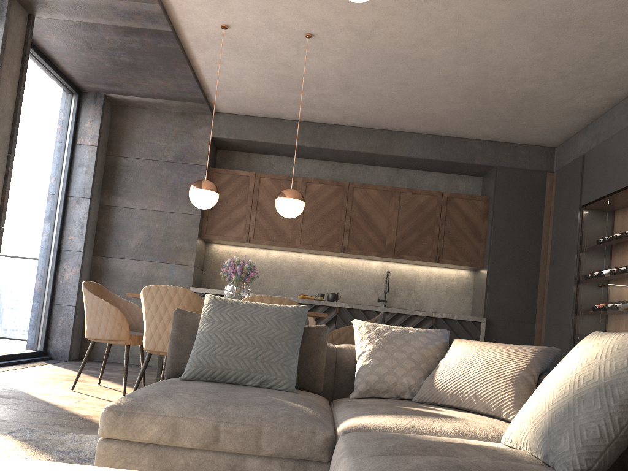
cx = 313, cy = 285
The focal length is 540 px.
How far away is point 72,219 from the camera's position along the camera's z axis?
599cm

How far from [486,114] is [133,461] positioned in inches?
201

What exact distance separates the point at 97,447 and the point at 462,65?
14.0ft

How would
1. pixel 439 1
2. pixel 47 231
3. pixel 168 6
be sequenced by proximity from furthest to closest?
1. pixel 47 231
2. pixel 168 6
3. pixel 439 1

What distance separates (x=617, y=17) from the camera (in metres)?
3.82

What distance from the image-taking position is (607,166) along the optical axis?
5197 millimetres

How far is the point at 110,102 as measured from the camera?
20.8 feet

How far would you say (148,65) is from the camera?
207 inches

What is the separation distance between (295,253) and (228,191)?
112cm

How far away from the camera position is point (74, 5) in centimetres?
432

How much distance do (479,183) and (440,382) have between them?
198 inches

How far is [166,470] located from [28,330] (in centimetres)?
439

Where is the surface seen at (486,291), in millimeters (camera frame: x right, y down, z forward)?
(2005, 68, 6290)

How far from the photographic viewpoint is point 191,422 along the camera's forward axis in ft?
6.25

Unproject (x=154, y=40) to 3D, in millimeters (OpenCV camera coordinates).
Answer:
(-1404, -2147, 4759)

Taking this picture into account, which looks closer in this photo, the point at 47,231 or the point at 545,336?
the point at 47,231

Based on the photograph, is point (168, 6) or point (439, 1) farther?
point (168, 6)

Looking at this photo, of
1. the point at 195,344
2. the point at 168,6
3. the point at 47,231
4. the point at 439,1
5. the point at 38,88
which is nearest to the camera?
the point at 195,344

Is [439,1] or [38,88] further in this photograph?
[38,88]

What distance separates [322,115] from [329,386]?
13.8ft

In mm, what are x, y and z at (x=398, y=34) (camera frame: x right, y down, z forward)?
(680, -2007, 4338)

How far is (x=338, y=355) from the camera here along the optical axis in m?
2.78

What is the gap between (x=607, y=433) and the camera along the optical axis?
130 cm
